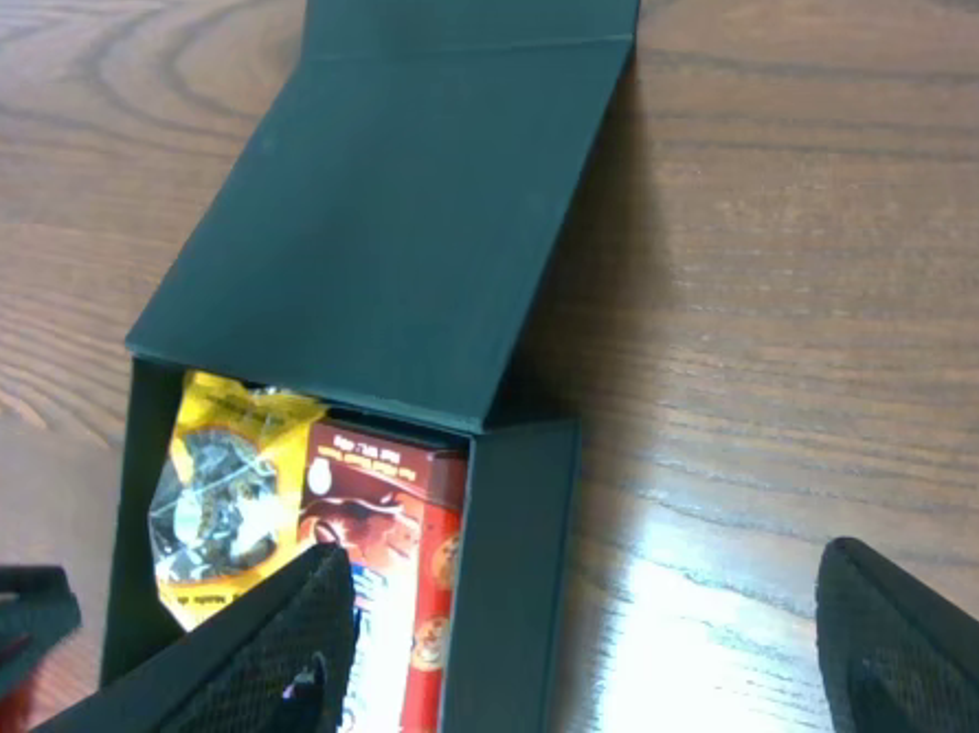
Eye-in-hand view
Left or right of the claw is the yellow packet at column 222, row 514?

left

How far left or right of the fingertips is the red biscuit pack at column 385, row 483?

left: 2.7in

Determine the axial distance between the fingertips and the red biscuit pack at column 385, row 483.

5.5in

